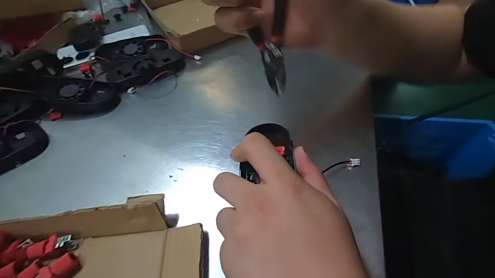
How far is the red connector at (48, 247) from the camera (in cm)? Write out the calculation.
Opposite edges: (26, 255), (72, 236)
Actual span ≈ 4.3 cm
Apparent span = √((72 − 26)² + (255 − 236)²) = 50 px
Focal length ≈ 240 px
Depth = focal length × actual span ÷ apparent span = 240 × 4.3 ÷ 50 = 20.6 cm
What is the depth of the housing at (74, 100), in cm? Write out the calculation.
Opposite edges: (37, 91), (121, 100)
Actual span ≈ 11.6 cm
Apparent span = √((121 − 37)² + (100 − 91)²) = 84 px
Depth = focal length × actual span ÷ apparent span = 240 × 11.6 ÷ 84 = 33.1 cm
